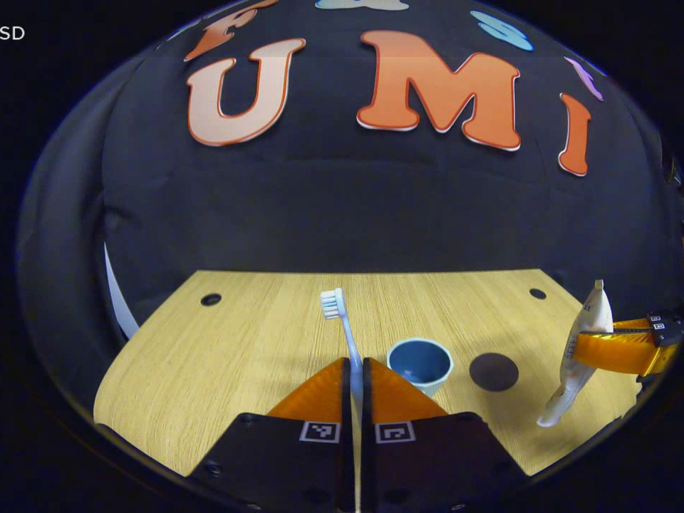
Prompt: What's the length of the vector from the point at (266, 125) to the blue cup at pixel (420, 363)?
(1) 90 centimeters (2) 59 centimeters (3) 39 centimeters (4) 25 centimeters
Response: (2)

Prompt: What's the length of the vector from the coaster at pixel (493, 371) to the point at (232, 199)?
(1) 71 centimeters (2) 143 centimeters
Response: (1)

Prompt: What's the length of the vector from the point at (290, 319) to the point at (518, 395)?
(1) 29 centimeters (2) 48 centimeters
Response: (2)

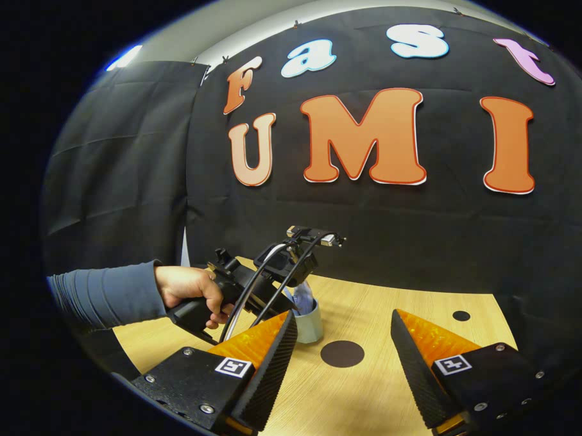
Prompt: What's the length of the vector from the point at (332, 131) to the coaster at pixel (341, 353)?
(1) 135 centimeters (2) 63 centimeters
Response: (2)

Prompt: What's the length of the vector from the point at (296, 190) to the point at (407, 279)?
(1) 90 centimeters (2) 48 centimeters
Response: (2)

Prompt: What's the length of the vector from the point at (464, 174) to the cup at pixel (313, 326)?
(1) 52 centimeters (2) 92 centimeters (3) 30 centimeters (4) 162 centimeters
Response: (1)

